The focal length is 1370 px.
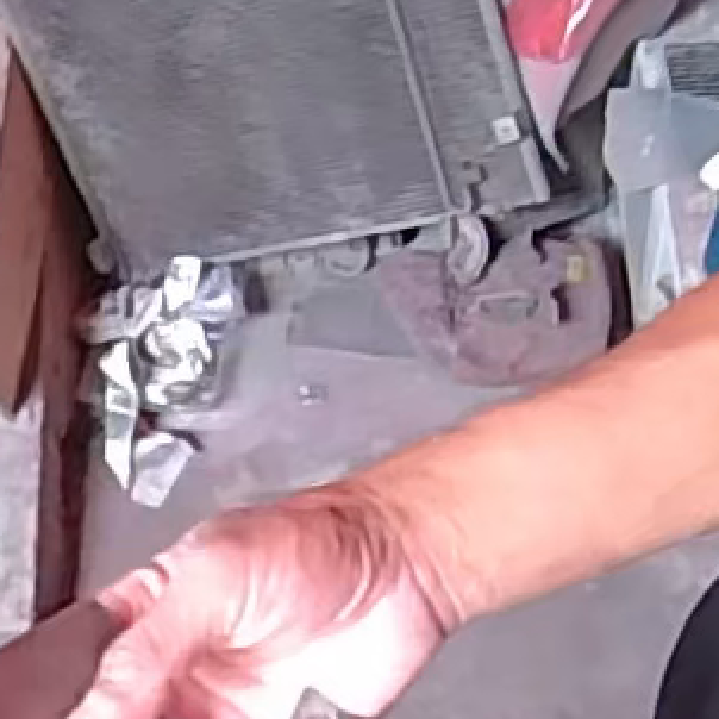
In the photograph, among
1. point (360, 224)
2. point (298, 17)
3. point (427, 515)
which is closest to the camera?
point (427, 515)

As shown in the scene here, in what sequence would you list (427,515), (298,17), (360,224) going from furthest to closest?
(360,224)
(298,17)
(427,515)

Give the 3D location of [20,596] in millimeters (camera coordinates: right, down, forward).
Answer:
(-348, 242, 1442)

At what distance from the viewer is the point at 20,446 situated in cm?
149.4

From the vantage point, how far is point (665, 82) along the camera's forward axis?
3.981 feet

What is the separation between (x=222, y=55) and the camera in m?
1.396

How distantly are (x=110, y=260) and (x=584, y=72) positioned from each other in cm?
62.4

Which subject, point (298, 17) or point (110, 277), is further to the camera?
point (110, 277)

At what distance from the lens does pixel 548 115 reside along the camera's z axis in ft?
4.144

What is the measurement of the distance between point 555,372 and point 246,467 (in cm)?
37.0

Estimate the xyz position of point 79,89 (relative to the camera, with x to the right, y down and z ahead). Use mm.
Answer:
(-295, -286, 1449)

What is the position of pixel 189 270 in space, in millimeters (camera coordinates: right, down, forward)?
(-193, -102, 1567)

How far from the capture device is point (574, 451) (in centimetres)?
47.1

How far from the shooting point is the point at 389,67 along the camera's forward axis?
1349 millimetres

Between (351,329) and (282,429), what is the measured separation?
13.8 centimetres

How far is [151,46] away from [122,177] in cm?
17.5

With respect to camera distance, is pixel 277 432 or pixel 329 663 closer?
pixel 329 663

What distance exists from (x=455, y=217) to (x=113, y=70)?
389 mm

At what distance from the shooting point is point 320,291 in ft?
5.107

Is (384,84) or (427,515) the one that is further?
(384,84)

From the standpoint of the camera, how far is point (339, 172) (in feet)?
4.783

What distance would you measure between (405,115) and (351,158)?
0.089m

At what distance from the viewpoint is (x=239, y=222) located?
5.014 ft
